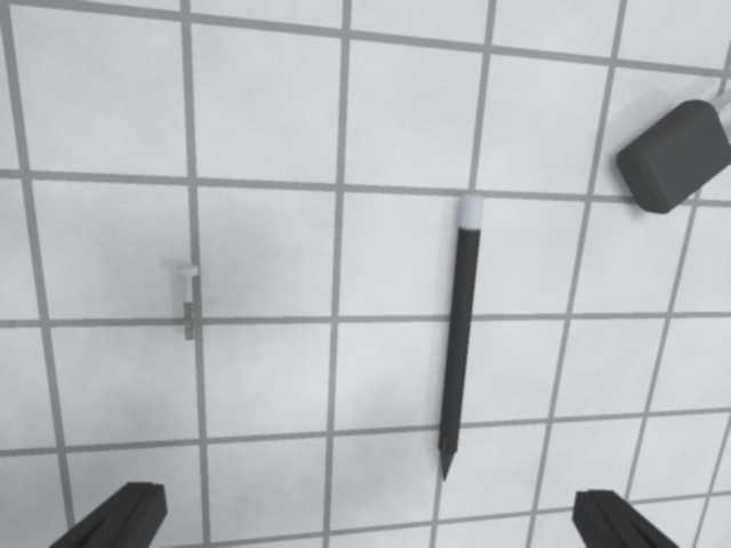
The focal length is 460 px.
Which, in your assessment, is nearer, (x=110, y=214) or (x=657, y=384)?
(x=110, y=214)

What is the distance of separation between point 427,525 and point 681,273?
15.6 cm

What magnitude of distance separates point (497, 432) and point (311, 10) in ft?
0.58

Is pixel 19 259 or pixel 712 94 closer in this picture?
pixel 19 259

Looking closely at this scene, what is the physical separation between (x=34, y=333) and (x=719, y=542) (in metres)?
0.34

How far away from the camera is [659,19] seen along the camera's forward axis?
0.17 m

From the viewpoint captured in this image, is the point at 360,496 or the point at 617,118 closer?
the point at 617,118

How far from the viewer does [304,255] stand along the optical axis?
0.538 ft

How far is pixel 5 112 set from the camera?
5.37 inches

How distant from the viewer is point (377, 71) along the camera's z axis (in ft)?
0.50

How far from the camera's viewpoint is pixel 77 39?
13.5cm

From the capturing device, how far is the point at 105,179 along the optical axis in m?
0.15

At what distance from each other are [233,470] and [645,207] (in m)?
0.19

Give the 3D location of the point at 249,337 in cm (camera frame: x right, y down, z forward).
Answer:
(-4.3, 2.3, 16.8)

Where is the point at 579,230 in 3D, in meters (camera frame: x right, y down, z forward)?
(0.085, -0.017, 0.181)

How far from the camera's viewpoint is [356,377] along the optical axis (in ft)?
0.59

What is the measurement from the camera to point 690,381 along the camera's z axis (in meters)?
0.21
